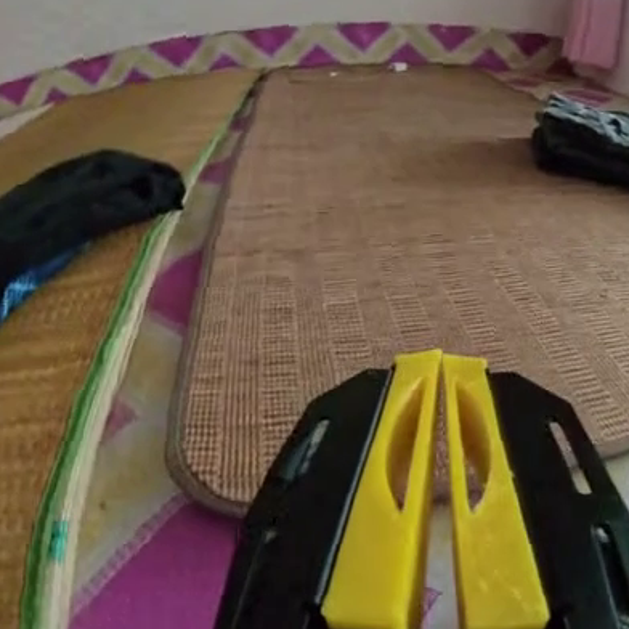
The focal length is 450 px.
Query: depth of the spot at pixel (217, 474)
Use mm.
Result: In camera coordinates, the spot at pixel (217, 474) has a depth of 308 millimeters.
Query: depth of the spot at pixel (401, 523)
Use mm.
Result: In camera coordinates, the spot at pixel (401, 523) has a depth of 72 millimeters.
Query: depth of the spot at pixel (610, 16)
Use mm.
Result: In camera coordinates, the spot at pixel (610, 16) has a depth of 1414 millimeters.
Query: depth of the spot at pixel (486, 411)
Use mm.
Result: In camera coordinates, the spot at pixel (486, 411) has a depth of 93 millimeters.
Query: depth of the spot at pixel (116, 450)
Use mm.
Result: In camera coordinates, the spot at pixel (116, 450) has a depth of 359 millimeters.
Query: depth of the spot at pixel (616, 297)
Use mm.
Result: In camera coordinates, the spot at pixel (616, 297) has a depth of 424 millimeters.
